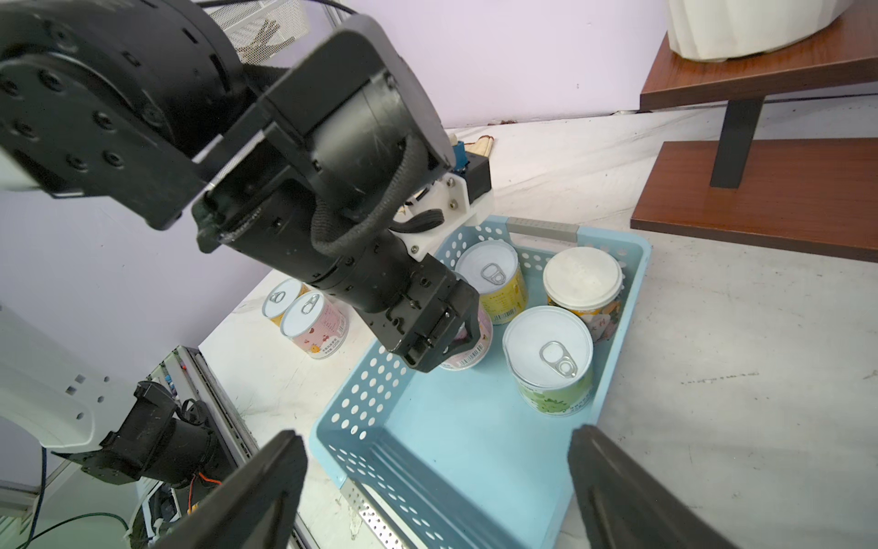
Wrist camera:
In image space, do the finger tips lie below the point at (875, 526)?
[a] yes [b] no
[b] no
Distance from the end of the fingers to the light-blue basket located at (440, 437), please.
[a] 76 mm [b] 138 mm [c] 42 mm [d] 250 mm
[d] 250 mm
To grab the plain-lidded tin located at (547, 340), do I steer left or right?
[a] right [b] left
[a] right
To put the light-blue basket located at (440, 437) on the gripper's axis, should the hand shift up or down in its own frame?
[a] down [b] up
[a] down
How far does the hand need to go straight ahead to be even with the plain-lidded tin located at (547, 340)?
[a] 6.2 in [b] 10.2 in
[a] 6.2 in
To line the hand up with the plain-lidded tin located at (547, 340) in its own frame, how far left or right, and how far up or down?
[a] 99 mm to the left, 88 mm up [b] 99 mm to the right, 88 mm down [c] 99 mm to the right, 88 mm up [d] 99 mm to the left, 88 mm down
[b] 99 mm to the right, 88 mm down
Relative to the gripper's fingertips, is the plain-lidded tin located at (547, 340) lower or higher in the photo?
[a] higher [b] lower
[a] higher
